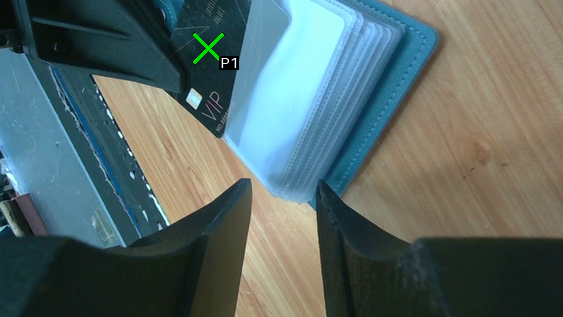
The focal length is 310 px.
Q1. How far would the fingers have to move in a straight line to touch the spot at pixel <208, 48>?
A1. Approx. 0.080 metres

